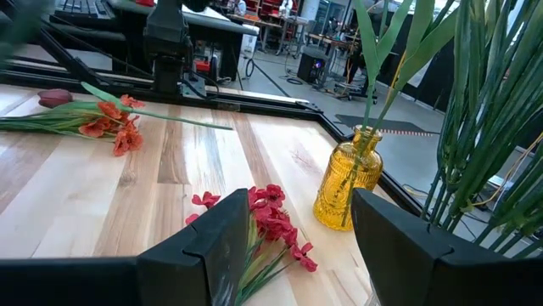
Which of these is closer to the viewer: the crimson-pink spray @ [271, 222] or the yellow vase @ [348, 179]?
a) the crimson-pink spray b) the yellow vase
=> a)
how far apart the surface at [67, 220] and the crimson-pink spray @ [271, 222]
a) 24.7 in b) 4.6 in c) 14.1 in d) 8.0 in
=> d)
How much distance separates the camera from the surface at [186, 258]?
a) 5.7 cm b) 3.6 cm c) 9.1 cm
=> a)
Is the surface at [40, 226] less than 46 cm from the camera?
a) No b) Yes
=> b)
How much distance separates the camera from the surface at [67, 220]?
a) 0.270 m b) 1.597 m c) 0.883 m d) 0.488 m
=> a)
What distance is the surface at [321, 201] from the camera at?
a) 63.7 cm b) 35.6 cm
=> b)
